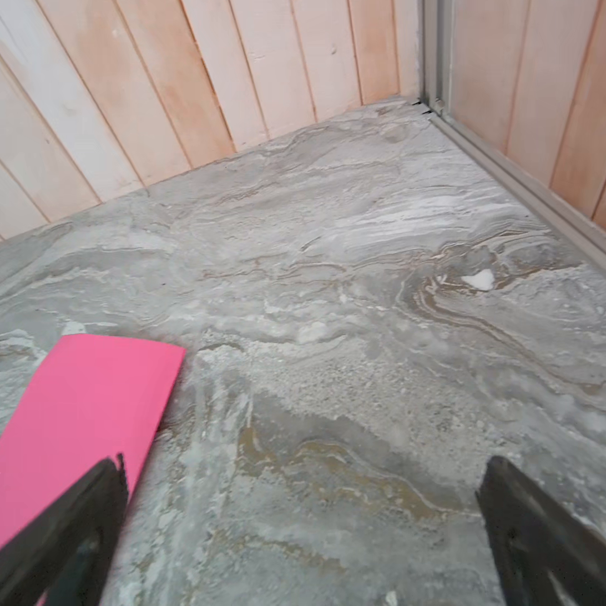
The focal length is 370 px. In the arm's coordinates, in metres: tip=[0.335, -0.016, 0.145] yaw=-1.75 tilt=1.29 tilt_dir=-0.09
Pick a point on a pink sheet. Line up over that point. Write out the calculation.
Pink sheet: pixel (101, 385)
Going straight down, the gripper lands at: (385, 582)
Offset right in the picture ≈ -0.203 m
Offset up in the picture ≈ 0.120 m
Picture right, in the arm's axes = (cos(yaw), sin(yaw)) = (cos(-1.75), sin(-1.75)) = (-0.178, -0.984)
Picture up, in the arm's axes = (-sin(yaw), cos(yaw)) = (0.984, -0.178)
Move = offset right × picture right + offset up × picture up = -0.203 × (-0.178, -0.984) + 0.120 × (0.984, -0.178) = (0.154, 0.178) m
Goal = tip + move = (0.335, -0.016) + (0.154, 0.178) = (0.489, 0.162) m
Distance to move = √(0.154² + 0.178²) = 0.235 m
Lined up before the move (within 0.02 m)? 0.235 ≥ 0.02, so no
